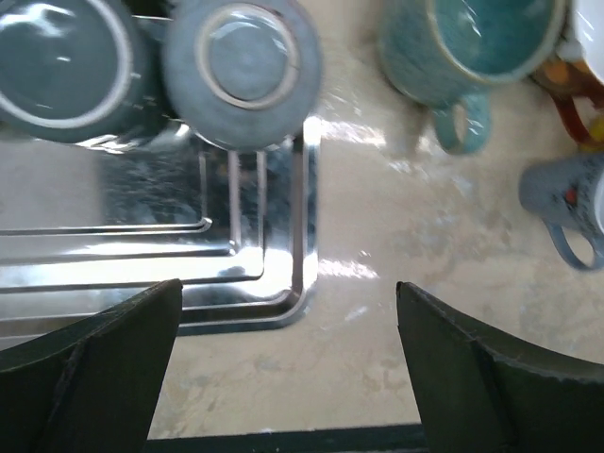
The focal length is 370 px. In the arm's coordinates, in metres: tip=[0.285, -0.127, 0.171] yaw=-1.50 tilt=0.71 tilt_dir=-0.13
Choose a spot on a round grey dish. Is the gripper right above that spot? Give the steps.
Round grey dish: pixel (243, 61)
Going straight down, the gripper lands at: (262, 231)
Offset right in the picture: about -0.015 m
Offset up in the picture: about 0.106 m
Picture right, in the arm's axes = (cos(yaw), sin(yaw)) = (cos(-1.50), sin(-1.50)) = (0.071, -0.997)
Picture up, in the arm's axes = (-sin(yaw), cos(yaw)) = (0.997, 0.071)
Move = offset right * picture right + offset up * picture up = -0.015 * (0.071, -0.997) + 0.106 * (0.997, 0.071) = (0.105, 0.022) m
Target = tip + move = (0.285, -0.127) + (0.105, 0.022) = (0.390, -0.105) m
Distance to move = sqrt(0.105^2 + 0.022^2) = 0.107 m
Lined up (within 0.02 m)? 0.107 >= 0.02, so no
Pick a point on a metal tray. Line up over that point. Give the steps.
Metal tray: pixel (99, 226)
Going straight down, the gripper lands at: (262, 231)
Offset right in the picture: about -0.124 m
Offset up in the picture: about 0.007 m
Picture right, in the arm's axes = (cos(yaw), sin(yaw)) = (cos(-1.50), sin(-1.50)) = (0.071, -0.997)
Picture up, in the arm's axes = (-sin(yaw), cos(yaw)) = (0.997, 0.071)
Move = offset right * picture right + offset up * picture up = -0.124 * (0.071, -0.997) + 0.007 * (0.997, 0.071) = (-0.002, 0.124) m
Target = tip + move = (0.285, -0.127) + (-0.002, 0.124) = (0.283, -0.003) m
Distance to move = sqrt((-0.002)^2 + 0.124^2) = 0.124 m
Lined up already (within 0.02 m)? 0.124 >= 0.02, so no
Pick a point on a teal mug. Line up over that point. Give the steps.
Teal mug: pixel (447, 51)
Going straight down, the gripper lands at: (262, 231)
Offset right in the picture: about 0.105 m
Offset up in the picture: about 0.120 m
Picture right, in the arm's axes = (cos(yaw), sin(yaw)) = (cos(-1.50), sin(-1.50)) = (0.071, -0.997)
Picture up, in the arm's axes = (-sin(yaw), cos(yaw)) = (0.997, 0.071)
Move = offset right * picture right + offset up * picture up = 0.105 * (0.071, -0.997) + 0.120 * (0.997, 0.071) = (0.127, -0.096) m
Target = tip + move = (0.285, -0.127) + (0.127, -0.096) = (0.412, -0.223) m
Distance to move = sqrt(0.127^2 + (-0.096)^2) = 0.159 m
Lined up already (within 0.02 m)? 0.159 >= 0.02, so no
